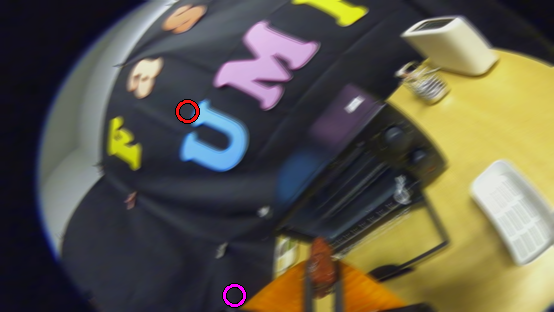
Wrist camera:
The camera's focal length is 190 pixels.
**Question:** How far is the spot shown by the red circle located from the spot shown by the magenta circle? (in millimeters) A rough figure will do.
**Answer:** 1052 millimeters.

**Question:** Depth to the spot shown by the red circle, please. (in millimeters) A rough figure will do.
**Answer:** 816 millimeters.

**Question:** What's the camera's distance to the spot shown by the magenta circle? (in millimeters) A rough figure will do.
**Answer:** 743 millimeters.

